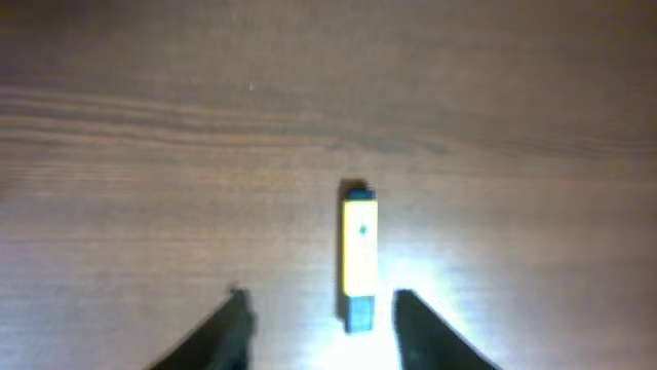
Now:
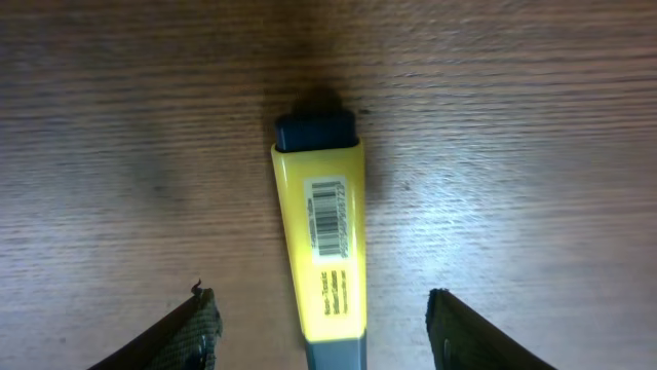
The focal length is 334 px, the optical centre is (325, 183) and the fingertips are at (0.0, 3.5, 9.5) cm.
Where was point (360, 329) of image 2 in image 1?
[373, 291]
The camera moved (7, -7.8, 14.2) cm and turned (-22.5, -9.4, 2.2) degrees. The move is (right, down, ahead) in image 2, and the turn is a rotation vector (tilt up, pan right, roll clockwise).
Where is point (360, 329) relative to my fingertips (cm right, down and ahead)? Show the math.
Same point in image 1: (373, 291)
Lens distortion: small
Corrected for the turn = (373, 291) rotated by (22.5, 9.4, -2.2) degrees = (429, 154)
Disparity in y = 154 − 329 = -175 px
Pixels from centre = 154 − 183 = -29 px
Depth = (focal length × move down − pixels from centre × move ahead) ÷ disparity = (334 × (-7.8) − (-29) × 14.2) ÷ (-175) = (-2605.2 − (-411.8)) ÷ (-175) = -2193.4 ÷ (-175) = 12.5 cm
Right of the camera = (x − centre x) × depth ÷ focal length = (360 − 325) × 12.5 ÷ 334 = 1.3 cm
Down from the camera = (y − centre y) × depth ÷ focal length = (329 − 183) × 12.5 ÷ 334 = 5.5 cm
Offset = (right, down, depth) − fingertips = (1.3, 5.5, 12.5) − (0.0, 3.5, 9.5) = (1.3, 2.0, 3.0) cm
Is that point where the fingertips would close? no
